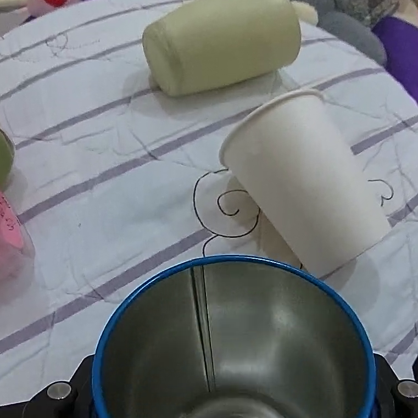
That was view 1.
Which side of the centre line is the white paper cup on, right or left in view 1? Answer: Right
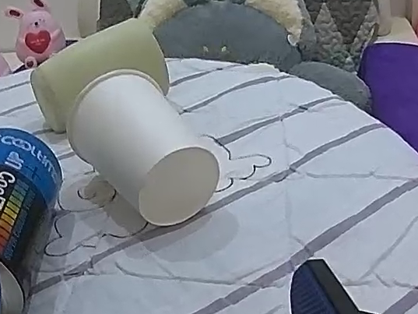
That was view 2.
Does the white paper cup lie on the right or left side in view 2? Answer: Left
